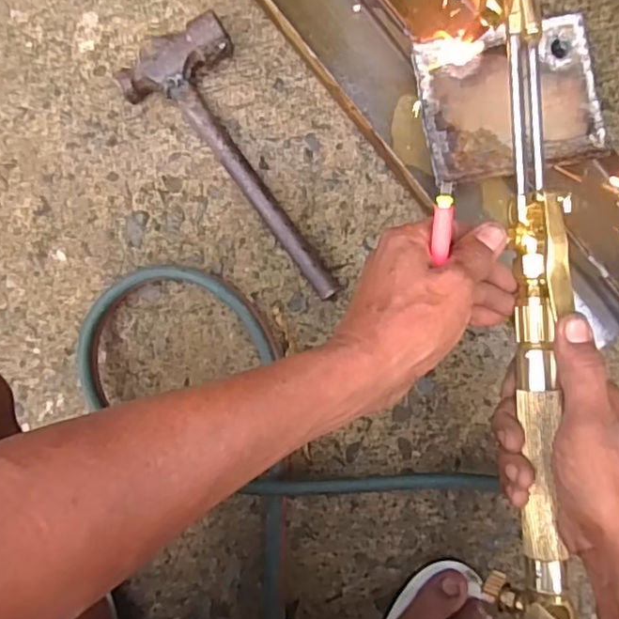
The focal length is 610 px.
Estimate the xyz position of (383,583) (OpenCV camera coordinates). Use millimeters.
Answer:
(65, 240, 536)

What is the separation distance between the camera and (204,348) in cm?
55.5

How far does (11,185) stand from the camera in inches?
22.50

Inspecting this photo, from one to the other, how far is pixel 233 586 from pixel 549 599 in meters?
0.289

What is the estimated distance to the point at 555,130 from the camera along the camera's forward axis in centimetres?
48.9

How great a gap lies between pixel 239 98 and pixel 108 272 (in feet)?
0.646

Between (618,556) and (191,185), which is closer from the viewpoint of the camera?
(618,556)

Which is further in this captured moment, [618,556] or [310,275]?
[310,275]

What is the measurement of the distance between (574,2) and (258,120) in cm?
30.3

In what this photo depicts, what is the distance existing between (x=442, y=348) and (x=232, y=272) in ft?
0.882

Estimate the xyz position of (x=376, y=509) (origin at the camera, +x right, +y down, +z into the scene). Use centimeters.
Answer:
(5.9, 17.6, 53.9)

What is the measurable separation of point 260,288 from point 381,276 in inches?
8.86

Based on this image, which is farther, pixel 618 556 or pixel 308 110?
pixel 308 110

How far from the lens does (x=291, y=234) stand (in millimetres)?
526

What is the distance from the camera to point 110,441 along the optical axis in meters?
0.257

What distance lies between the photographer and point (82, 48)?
0.556 meters

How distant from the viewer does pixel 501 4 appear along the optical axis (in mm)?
411

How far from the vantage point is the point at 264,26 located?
544 mm

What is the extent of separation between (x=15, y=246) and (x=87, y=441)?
38.3cm

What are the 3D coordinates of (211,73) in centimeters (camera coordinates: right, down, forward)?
(-8.7, -21.0, 54.3)

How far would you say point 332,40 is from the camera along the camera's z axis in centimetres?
53.8
